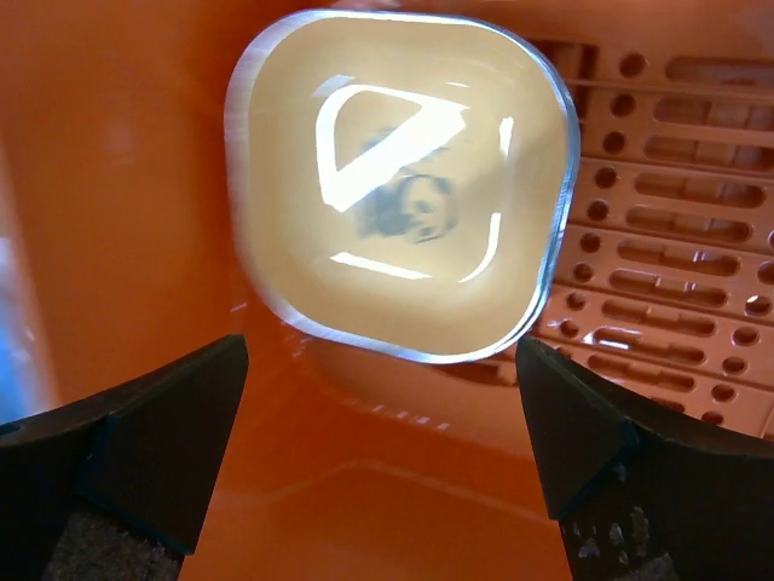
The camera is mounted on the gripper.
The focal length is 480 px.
are your jaws left of the orange bin near (122, 182)?
No
Direction check: does moving the orange bin near (122, 182) to the cream plate near (399, 182) mean going left or right in the image?
right
Would the gripper's fingertips be past the cream plate near (399, 182) after a 20 centimetres push forward?
Yes
